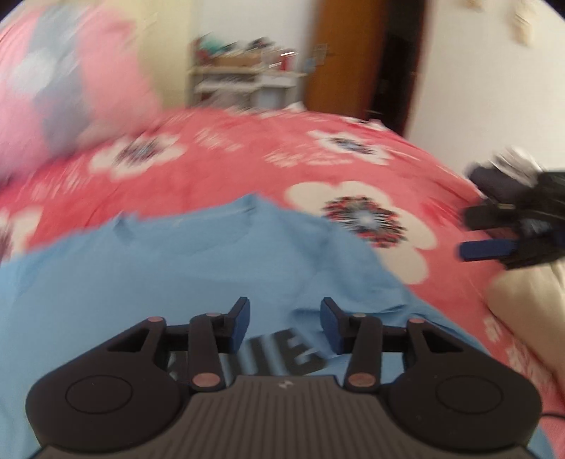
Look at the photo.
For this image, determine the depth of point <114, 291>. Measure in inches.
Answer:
about 8.3 in
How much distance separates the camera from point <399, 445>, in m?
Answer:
about 0.038 m
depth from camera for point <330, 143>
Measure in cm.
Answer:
about 67.6 cm
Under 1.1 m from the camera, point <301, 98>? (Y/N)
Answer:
N
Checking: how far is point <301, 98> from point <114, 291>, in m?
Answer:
about 2.323 m
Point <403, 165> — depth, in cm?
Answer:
about 63.1 cm
